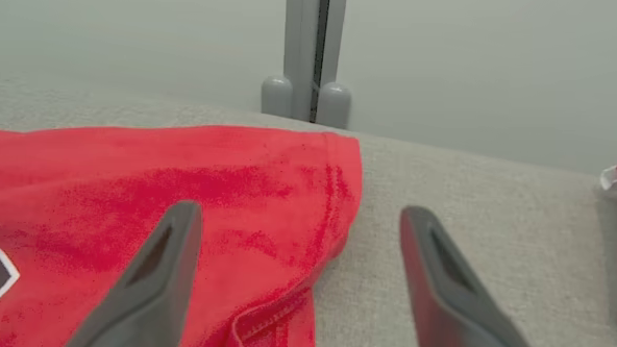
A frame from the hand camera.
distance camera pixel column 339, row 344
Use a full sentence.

By my estimate, pixel column 339, row 344 is 0.19 meters from the camera.

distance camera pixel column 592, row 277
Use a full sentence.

By my estimate, pixel column 592, row 277 is 0.23 meters from the camera.

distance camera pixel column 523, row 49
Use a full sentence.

By my estimate, pixel column 523, row 49 is 0.54 meters from the camera.

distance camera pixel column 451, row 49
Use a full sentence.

By my estimate, pixel column 451, row 49 is 0.56 meters from the camera.

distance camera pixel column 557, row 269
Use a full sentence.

By my estimate, pixel column 557, row 269 is 0.24 meters from the camera.

